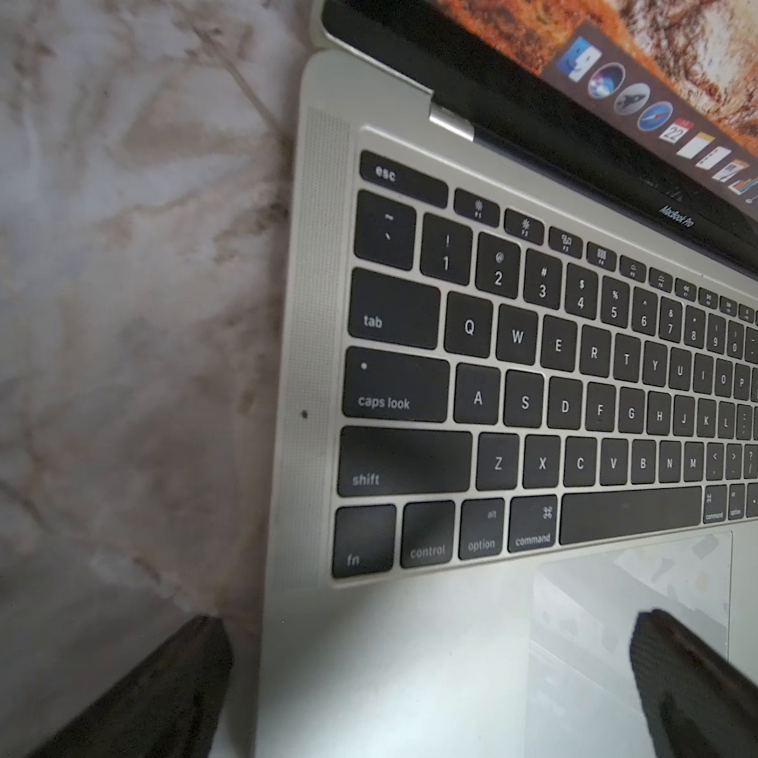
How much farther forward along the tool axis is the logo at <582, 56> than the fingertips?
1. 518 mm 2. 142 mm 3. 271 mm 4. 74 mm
4

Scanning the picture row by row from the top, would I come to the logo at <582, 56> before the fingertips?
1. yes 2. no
1

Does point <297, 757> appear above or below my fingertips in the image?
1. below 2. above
1

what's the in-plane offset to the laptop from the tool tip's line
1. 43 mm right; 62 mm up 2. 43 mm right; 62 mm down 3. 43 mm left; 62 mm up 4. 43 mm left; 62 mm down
1

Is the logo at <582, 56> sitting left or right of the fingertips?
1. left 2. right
2

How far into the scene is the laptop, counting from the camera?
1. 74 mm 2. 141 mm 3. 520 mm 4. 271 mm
2

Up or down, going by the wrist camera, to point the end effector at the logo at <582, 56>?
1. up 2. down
1

